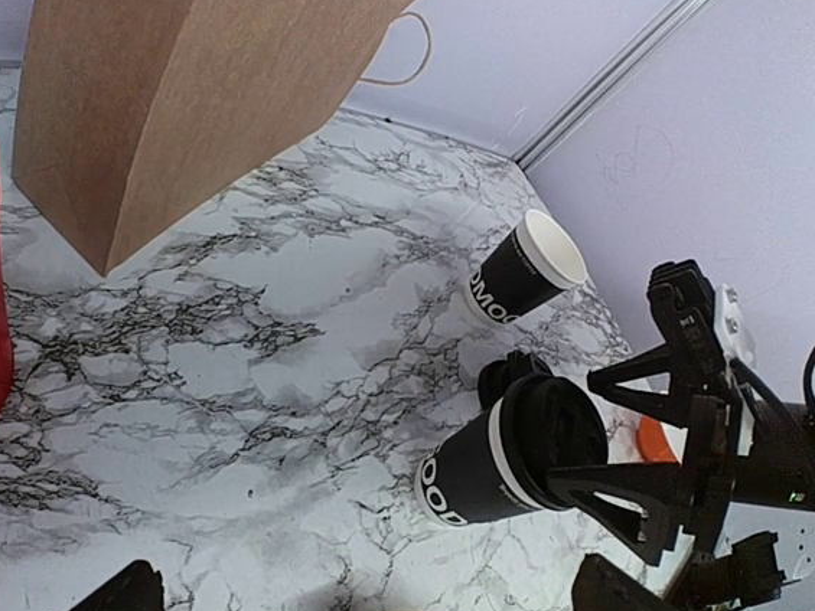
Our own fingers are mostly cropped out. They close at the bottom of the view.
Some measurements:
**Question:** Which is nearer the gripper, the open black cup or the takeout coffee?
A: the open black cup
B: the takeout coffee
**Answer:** B

